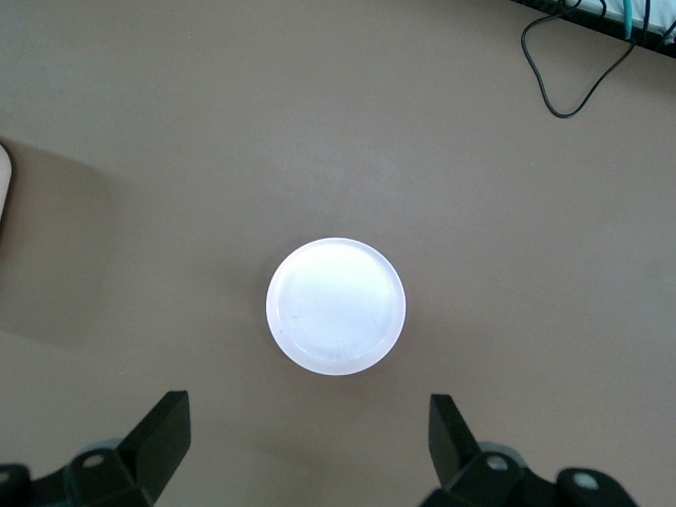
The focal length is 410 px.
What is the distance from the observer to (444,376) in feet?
1.86

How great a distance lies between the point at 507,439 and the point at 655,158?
433 millimetres

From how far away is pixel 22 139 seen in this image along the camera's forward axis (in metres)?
0.56

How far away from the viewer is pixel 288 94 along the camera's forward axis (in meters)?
0.55

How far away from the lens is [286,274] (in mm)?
553

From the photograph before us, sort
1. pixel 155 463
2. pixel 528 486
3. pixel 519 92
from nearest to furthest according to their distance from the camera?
pixel 528 486
pixel 155 463
pixel 519 92

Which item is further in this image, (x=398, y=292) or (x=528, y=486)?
(x=398, y=292)

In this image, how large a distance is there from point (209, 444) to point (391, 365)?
28.1 centimetres

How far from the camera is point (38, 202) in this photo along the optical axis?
56.1cm

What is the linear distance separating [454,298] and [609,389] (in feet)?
0.83

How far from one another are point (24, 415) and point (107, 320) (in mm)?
185

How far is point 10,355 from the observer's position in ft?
1.88

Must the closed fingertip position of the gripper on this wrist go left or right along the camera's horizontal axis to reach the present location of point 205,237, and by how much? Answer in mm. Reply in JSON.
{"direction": "left", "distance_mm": 175}

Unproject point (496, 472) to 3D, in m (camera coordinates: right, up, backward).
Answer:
(0.039, -0.054, -0.101)

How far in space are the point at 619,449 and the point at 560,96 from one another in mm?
495

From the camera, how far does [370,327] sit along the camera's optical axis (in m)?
0.56

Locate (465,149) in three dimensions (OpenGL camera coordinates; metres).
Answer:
(0.167, 0.142, -0.547)

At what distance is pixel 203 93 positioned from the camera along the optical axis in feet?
1.80

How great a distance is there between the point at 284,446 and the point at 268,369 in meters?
0.11

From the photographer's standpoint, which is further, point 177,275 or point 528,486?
point 177,275

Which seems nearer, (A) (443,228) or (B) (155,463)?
(B) (155,463)

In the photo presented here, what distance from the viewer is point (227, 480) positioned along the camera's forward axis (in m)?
0.58

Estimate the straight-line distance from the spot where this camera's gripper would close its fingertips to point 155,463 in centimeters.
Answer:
6.1

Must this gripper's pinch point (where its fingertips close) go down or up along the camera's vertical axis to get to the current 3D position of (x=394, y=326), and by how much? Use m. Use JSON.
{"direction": "down", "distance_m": 0.037}

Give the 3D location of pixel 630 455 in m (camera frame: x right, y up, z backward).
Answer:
(0.407, -0.282, -0.569)

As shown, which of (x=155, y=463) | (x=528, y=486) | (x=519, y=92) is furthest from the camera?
(x=519, y=92)

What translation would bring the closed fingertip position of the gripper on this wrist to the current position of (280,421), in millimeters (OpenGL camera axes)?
(-74, -175, -410)
